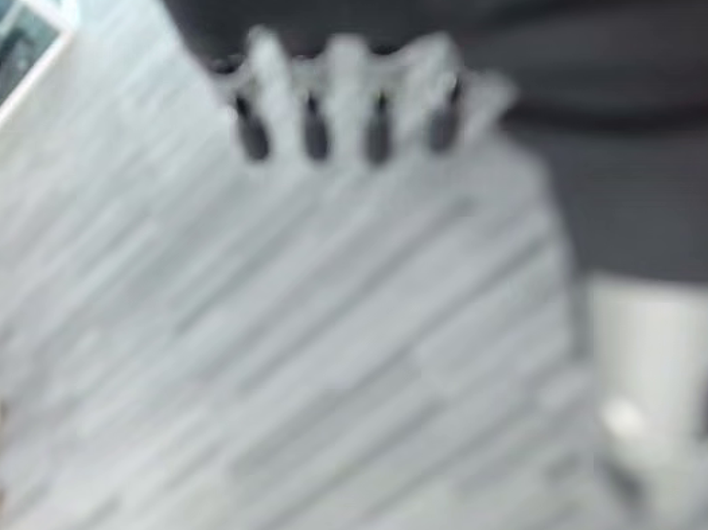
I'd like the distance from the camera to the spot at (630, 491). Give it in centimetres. Close to 15.1 cm.
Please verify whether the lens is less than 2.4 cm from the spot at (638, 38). no
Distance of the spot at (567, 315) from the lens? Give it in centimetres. 42.6 cm.
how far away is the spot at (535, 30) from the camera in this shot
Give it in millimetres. Looks like 64 mm.
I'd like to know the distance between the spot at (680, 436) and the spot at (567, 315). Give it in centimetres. I get 34.0 cm.
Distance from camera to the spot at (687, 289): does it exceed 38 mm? yes
